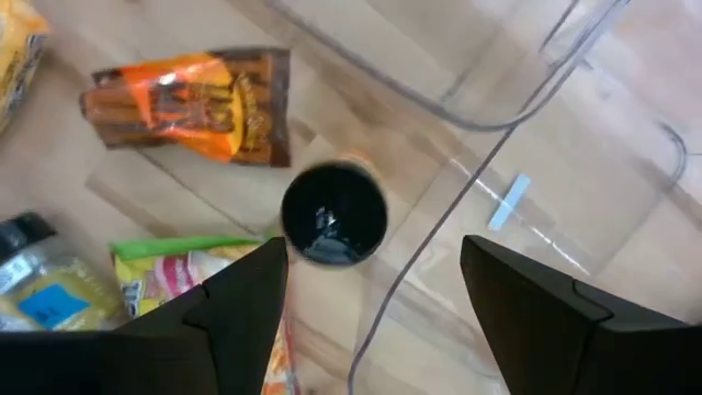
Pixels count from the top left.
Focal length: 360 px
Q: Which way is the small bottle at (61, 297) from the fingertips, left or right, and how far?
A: Left 0.193 m
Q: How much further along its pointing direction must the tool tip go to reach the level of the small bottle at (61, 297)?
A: 0.091 m
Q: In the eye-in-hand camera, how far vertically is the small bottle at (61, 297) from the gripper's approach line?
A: Down 0.083 m
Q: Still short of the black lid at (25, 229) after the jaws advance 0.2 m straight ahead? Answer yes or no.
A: No
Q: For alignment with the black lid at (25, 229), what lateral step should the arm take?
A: Left 0.222 m
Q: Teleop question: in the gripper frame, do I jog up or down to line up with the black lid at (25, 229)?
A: Down
